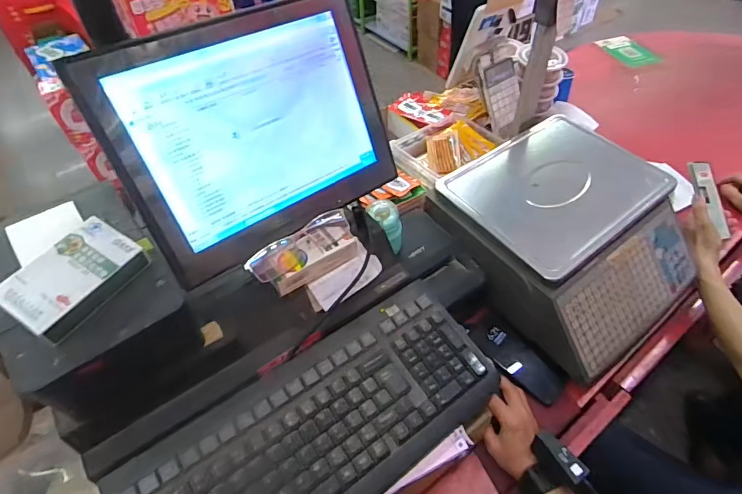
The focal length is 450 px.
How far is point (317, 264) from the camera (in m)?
0.508
